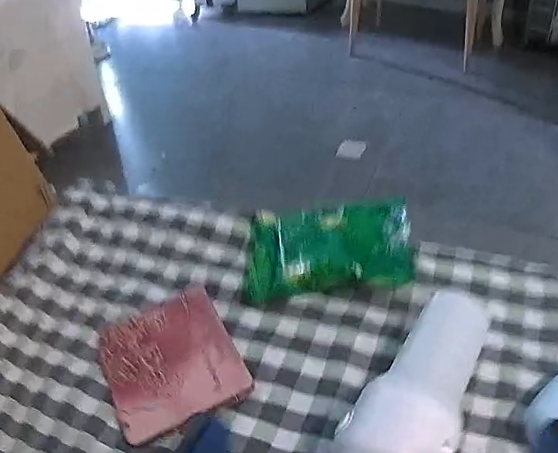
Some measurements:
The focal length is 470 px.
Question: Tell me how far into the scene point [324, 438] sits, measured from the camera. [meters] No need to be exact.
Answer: Depth: 0.18 meters.

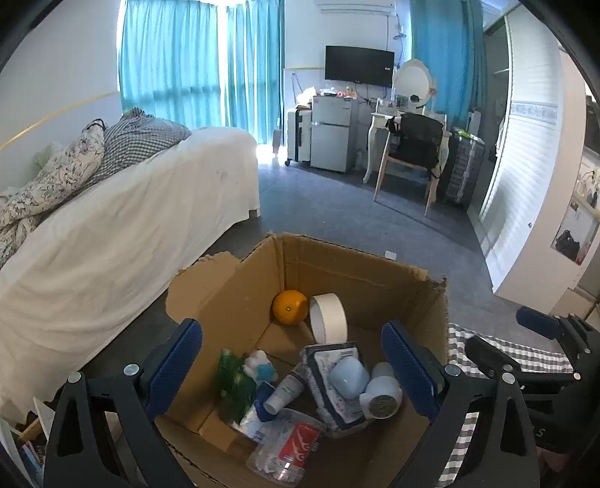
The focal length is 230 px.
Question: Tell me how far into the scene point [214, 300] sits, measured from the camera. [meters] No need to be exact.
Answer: Depth: 0.23 meters.

